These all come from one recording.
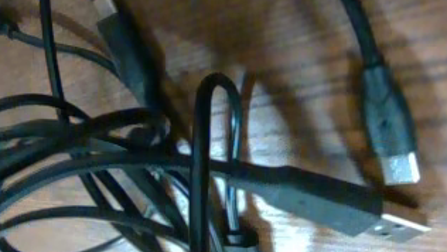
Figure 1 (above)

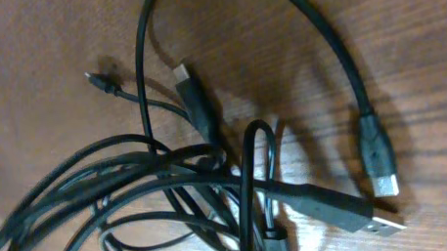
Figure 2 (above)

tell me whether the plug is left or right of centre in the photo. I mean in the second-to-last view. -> Right
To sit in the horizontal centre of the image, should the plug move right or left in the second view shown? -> Left
